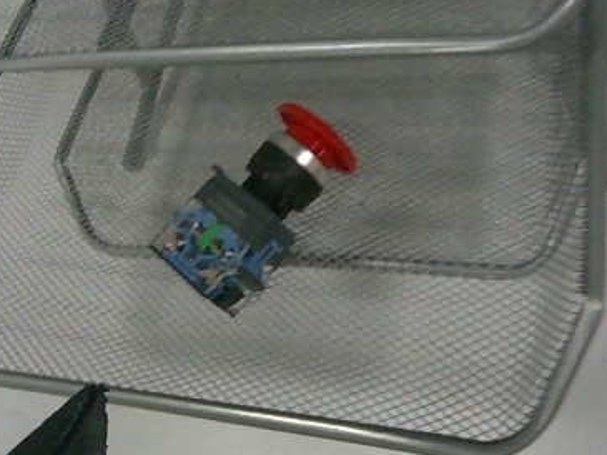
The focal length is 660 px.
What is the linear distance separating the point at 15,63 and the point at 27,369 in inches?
4.81

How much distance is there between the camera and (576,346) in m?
0.180

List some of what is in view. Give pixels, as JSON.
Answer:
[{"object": "rack", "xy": [261, 399]}]

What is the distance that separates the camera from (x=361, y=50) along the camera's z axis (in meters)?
0.223

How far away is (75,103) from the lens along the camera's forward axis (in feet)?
1.118

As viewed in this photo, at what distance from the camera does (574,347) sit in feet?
0.592

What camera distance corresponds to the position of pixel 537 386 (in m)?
0.195

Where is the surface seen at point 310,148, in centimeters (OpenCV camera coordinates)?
(0.2, -2.9, 24.8)

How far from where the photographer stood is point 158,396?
0.237m

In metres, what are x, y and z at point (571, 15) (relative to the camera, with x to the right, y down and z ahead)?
(0.077, -0.061, 0.192)

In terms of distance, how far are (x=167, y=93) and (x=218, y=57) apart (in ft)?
0.692

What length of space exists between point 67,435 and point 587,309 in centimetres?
14.4

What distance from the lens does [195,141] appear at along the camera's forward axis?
0.417 meters

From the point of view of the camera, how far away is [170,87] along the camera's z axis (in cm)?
44.3

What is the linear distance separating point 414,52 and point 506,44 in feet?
0.096
